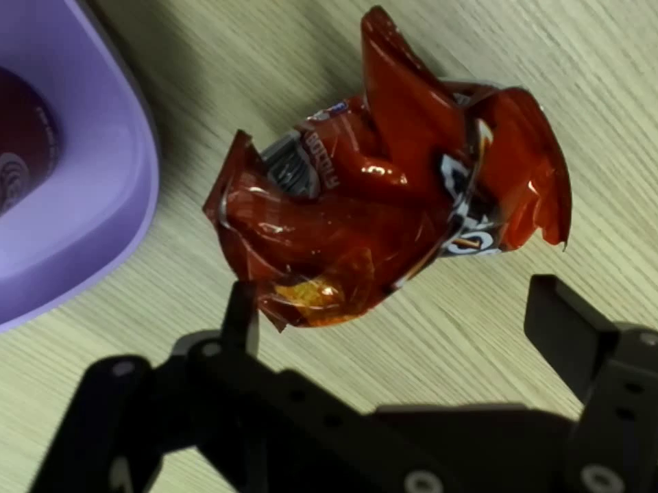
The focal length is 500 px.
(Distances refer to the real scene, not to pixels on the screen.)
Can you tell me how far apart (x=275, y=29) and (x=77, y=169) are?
0.107m

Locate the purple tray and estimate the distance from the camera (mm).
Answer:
(81, 233), 232 mm

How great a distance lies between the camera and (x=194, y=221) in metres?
0.232

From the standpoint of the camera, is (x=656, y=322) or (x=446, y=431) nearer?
(x=446, y=431)

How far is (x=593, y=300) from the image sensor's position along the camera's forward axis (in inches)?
10.02

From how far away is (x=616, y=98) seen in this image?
0.674 feet

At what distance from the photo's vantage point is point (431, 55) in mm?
197

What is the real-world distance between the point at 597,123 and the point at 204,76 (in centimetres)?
16.1

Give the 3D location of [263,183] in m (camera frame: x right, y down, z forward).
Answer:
(-0.021, -0.021, 0.161)

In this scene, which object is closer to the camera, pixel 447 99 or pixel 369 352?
pixel 447 99

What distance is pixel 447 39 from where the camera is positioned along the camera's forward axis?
19.4cm

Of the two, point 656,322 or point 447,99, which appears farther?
point 656,322

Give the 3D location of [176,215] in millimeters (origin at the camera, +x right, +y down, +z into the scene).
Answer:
(-72, -15, 230)

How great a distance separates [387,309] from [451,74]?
11.7cm

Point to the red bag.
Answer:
[335, 226]

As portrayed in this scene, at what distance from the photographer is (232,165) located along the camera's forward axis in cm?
16.1

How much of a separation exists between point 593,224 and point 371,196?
0.388 feet

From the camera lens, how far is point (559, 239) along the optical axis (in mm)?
192

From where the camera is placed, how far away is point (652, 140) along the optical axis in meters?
0.214
